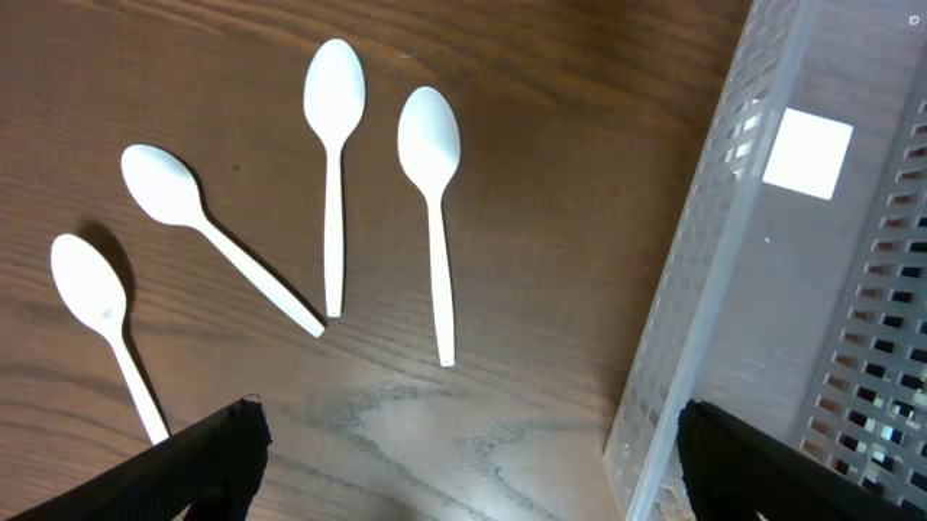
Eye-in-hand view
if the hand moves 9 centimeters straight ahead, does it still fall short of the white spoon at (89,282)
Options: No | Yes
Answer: Yes
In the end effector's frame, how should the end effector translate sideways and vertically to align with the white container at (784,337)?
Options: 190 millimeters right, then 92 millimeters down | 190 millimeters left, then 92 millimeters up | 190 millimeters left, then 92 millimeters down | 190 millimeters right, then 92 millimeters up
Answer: 190 millimeters right, then 92 millimeters down
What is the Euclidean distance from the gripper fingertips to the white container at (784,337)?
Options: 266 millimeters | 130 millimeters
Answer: 266 millimeters
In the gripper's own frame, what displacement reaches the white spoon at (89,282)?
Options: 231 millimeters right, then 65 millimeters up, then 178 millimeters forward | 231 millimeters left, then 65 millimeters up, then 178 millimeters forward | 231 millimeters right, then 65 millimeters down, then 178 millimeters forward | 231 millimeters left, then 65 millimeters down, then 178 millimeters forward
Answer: 231 millimeters left, then 65 millimeters down, then 178 millimeters forward
